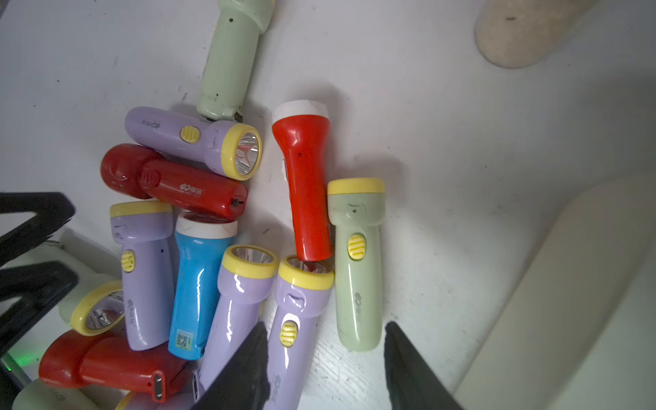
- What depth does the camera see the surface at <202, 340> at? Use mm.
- ~199 mm
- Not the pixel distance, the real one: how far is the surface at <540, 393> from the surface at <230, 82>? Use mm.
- ~281 mm
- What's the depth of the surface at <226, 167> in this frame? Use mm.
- ~186 mm
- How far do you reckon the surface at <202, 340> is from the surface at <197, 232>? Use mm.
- ~91 mm
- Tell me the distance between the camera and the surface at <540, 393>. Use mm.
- ~120 mm
